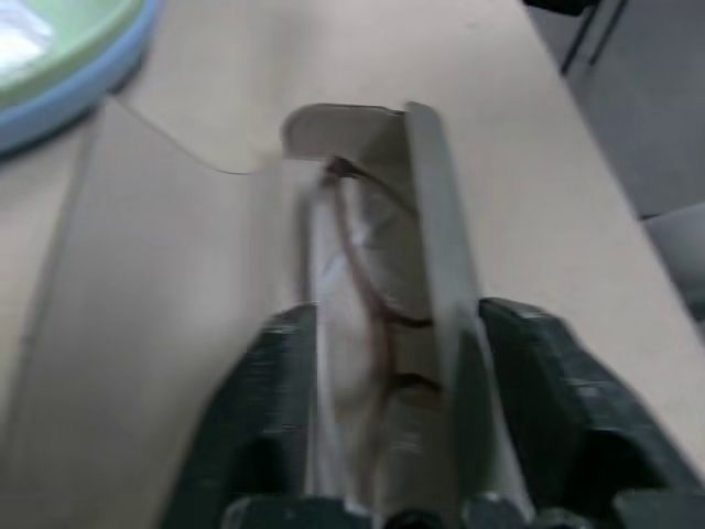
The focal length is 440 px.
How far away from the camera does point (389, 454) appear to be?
4.35 inches

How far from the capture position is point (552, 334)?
0.079m

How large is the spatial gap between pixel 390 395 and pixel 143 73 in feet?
0.568

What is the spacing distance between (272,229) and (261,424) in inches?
3.71

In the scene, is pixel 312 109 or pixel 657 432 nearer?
pixel 657 432

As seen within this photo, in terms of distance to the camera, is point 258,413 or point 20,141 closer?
point 258,413

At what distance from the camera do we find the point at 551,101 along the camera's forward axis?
191mm

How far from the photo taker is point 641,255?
150mm

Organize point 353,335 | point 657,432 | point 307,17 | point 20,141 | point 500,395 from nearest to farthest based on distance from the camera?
1. point 657,432
2. point 500,395
3. point 353,335
4. point 20,141
5. point 307,17

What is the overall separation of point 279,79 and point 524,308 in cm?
15.1

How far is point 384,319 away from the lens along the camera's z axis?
0.132 meters

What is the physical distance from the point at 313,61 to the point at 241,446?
0.594 feet

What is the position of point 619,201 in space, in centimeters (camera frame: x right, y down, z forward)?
(10.1, -2.5, 16.3)

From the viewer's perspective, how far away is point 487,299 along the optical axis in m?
0.105

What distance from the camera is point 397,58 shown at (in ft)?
0.656

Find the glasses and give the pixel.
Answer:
(370, 282)

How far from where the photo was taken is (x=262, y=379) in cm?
7.2

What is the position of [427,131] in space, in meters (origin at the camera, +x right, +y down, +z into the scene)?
(0.028, -0.050, 0.161)
